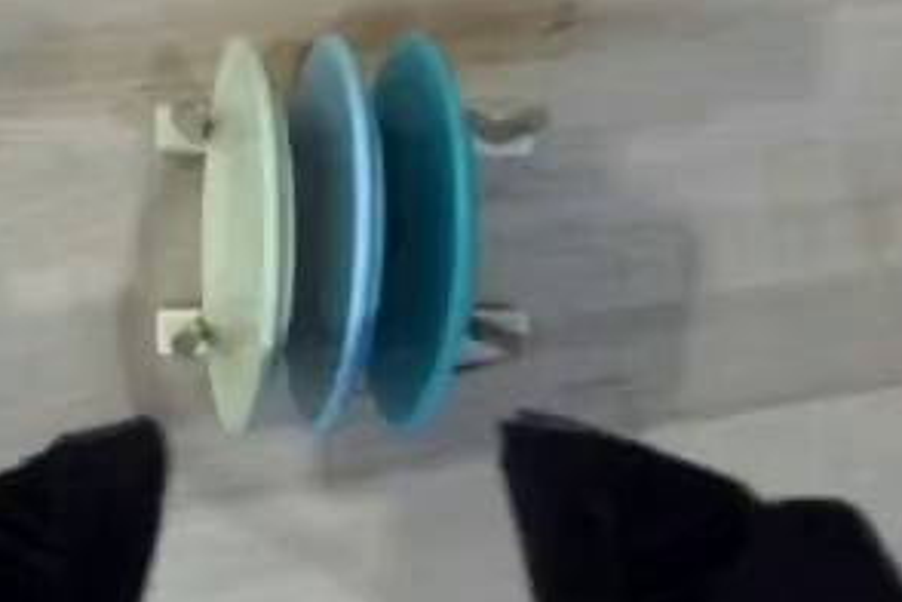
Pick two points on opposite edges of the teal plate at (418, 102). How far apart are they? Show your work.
True size ≈ 10.3 cm
Edge pixels: (419, 428), (428, 42)
Apparent size = √((428 − 419)² + (428 − 42)²) = 386 px
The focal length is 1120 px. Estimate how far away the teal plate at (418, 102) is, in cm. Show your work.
Depth = focal length × true size ÷ apparent size = 1120 × 10.3 ÷ 386 = 29.9 cm
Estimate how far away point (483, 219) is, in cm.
39.5
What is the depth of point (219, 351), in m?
0.358
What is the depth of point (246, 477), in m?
0.401
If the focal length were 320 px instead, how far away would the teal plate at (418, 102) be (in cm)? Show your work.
Depth = focal length × true size ÷ apparent size = 320 × 10.3 ÷ 386 = 8.5 cm
